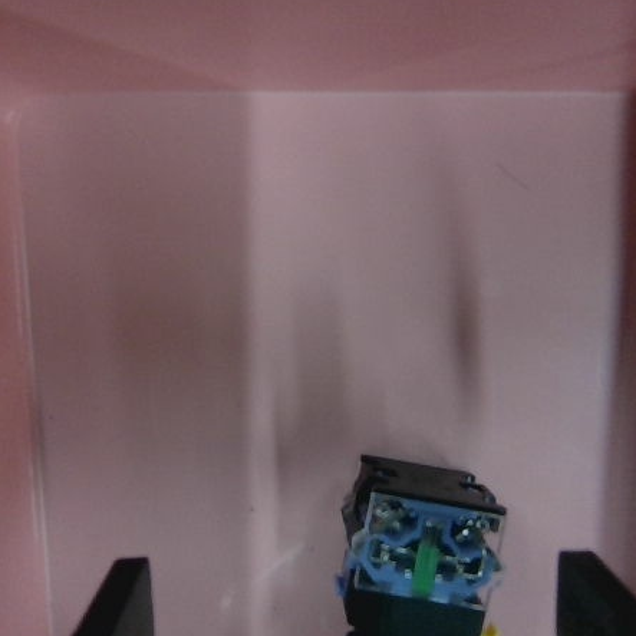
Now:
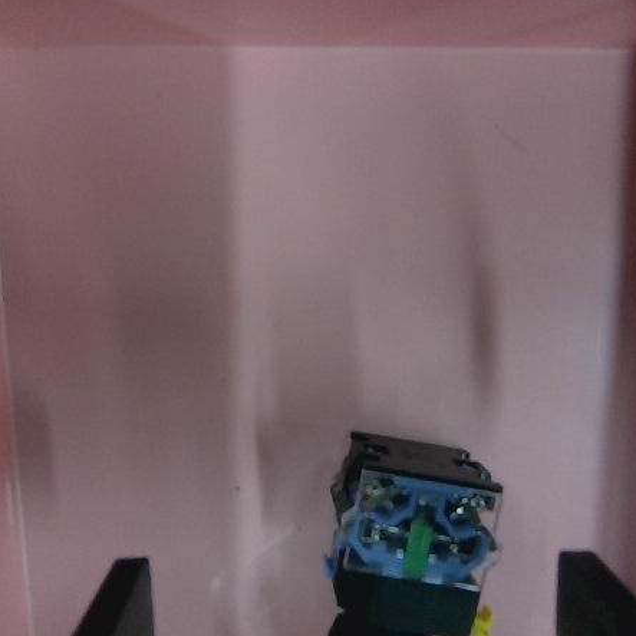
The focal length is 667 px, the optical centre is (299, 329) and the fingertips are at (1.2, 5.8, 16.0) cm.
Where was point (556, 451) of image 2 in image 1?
[558, 472]
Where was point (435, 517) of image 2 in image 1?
[442, 538]
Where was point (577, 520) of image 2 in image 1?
[580, 540]
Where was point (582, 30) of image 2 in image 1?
[579, 76]
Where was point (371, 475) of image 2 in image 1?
[380, 498]
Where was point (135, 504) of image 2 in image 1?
[151, 517]
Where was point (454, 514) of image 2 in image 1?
[460, 536]
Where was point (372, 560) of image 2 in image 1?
[382, 580]
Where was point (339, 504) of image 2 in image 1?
[350, 525]
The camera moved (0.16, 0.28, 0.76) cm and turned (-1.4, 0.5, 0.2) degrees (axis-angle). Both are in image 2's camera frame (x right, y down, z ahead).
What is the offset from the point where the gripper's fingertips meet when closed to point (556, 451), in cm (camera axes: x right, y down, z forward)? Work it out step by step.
Match in image 1: (558, 472)
Lens distortion: small
With the camera's turn undone = (558, 472) rotated by (1.4, -0.5, -0.2) degrees = (551, 454)
Parallax in x = 551 − 556 = -5 px, too small to triangulate
Depth ≈ 17.8 cm
Right of the camera = (x − centre x) × depth / focal length = (556 − 299) × 17.8 / 667 = 6.9 cm
Down from the camera = (y − centre y) × depth / focal length = (451 − 329) × 17.8 / 667 = 3.3 cm
From the fingertips = (right, down, depth) − fingertips = (6.9, 3.3, 17.8) − (1.2, 5.8, 16.0) = (5.7, -2.5, 1.8) cm
Between the fingers? no
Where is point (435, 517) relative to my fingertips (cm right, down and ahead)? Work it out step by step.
Match in image 1: (442, 538)
Lens distortion: small
With the camera's turn undone = (442, 538) rotated by (1.4, -0.5, -0.2) degrees = (436, 519)
Parallax in y = 519 − 517 = 2 px, too small to triangulate
Depth ≈ 15.2 cm
Right of the camera = (x − centre x) × depth / focal length = (435 − 299) × 15.2 / 667 = 3.1 cm
Down from the camera = (y − centre y) × depth / focal length = (517 − 329) × 15.2 / 667 = 4.3 cm
From the fingertips = (right, down, depth) − fingertips = (3.1, 4.3, 15.2) − (1.2, 5.8, 16.0) = (1.9, -1.5, -0.8) cm
Between the fingers? maybe
